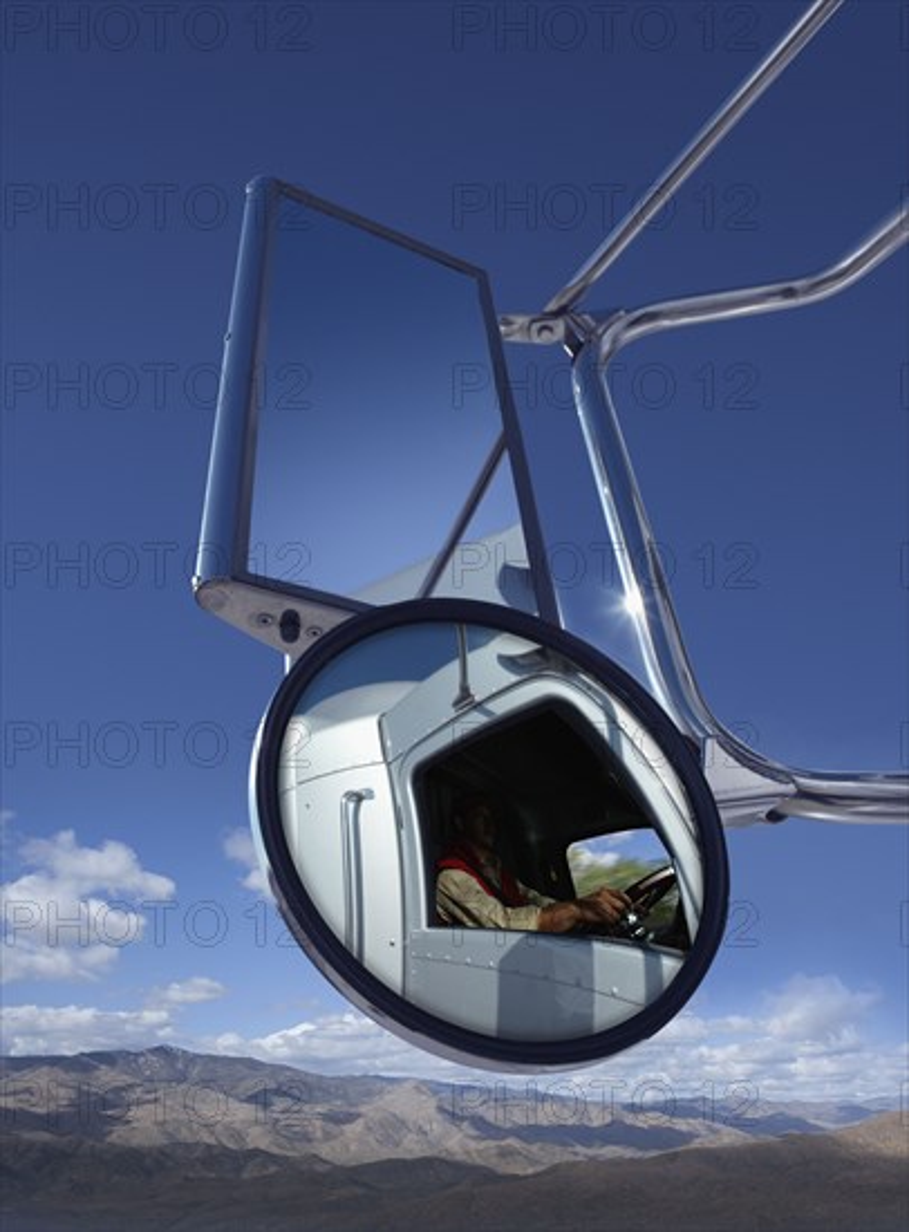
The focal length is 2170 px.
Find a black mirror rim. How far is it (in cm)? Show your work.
Position in the image: (381, 993)
Edge pixels: (305, 652), (650, 1033)
Apparent size = √((650 - 305)² + (1033 - 652)²) = 514 px
True size ≈ 20.5 cm
Distance from the camera = focal length × true size / apparent size = 2170 × 20.5 / 514 = 86.5 cm
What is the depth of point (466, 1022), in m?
0.840
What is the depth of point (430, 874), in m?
0.867
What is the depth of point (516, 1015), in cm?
84.4
